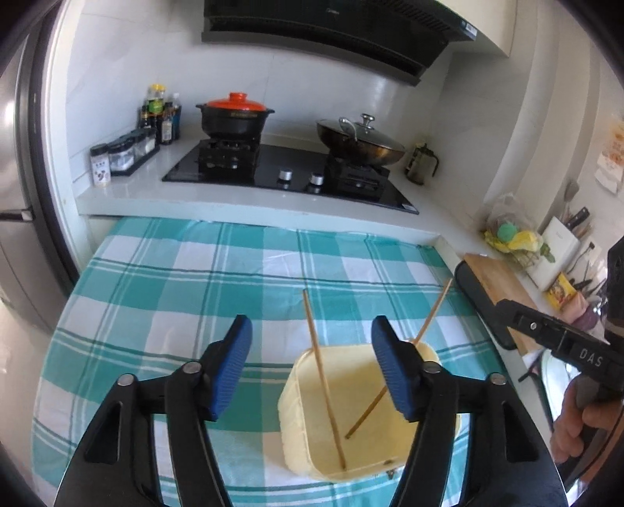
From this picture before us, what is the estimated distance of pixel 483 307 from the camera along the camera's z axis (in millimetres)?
451

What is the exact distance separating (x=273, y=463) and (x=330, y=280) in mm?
341

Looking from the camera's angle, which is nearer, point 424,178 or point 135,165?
point 135,165

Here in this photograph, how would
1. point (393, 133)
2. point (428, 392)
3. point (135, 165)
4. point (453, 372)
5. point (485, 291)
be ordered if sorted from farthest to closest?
1. point (393, 133)
2. point (135, 165)
3. point (485, 291)
4. point (453, 372)
5. point (428, 392)

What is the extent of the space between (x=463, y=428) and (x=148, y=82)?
1335mm

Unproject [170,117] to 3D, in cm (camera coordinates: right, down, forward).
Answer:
(-53.9, -54.2, 69.9)

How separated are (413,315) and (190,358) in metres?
0.405

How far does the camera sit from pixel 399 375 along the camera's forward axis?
80mm

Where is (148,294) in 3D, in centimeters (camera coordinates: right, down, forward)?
(-27.4, 6.1, 33.8)

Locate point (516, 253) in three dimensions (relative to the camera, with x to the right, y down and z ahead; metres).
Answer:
(0.730, -0.016, 0.621)

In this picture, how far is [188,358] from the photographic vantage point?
0.282 meters

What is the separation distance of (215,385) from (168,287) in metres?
0.359

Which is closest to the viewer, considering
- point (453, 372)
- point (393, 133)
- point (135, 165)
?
point (453, 372)

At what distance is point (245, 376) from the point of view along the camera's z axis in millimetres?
288

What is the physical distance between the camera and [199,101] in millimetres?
769

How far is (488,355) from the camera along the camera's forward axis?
389 mm

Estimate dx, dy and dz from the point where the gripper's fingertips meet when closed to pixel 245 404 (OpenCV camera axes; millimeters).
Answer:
(-81, 151, 127)

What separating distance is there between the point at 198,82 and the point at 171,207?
0.662 m

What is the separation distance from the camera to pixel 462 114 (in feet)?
2.406

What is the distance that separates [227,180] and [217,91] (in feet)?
1.788

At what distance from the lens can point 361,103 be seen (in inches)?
34.60

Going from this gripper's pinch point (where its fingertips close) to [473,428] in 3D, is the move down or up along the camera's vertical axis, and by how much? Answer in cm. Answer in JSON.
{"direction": "down", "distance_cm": 2.8}

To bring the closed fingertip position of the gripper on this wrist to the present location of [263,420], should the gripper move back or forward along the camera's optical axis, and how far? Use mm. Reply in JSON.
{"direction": "forward", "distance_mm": 116}

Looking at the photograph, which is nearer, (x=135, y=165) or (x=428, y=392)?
(x=428, y=392)

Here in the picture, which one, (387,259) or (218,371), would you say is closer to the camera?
(218,371)

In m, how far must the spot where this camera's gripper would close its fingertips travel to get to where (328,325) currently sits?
0.267

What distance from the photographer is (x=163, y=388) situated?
2.60 inches
